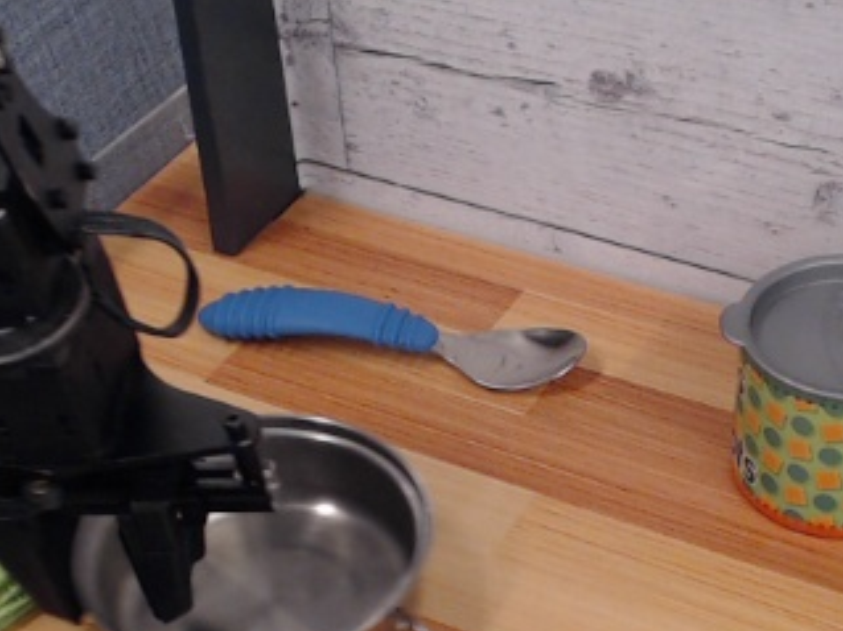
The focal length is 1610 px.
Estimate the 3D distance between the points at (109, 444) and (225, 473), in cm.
3.2
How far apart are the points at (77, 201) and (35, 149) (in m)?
0.02
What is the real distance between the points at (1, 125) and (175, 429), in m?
0.10
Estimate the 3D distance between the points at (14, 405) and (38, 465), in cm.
2.1
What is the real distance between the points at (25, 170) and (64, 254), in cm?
3.2
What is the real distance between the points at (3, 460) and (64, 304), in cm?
5.4
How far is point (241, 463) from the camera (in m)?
0.42
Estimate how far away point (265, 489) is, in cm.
42.3
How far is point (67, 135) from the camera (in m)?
0.37
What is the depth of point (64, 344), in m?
0.38
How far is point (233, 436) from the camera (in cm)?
40.9
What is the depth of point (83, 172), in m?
0.38
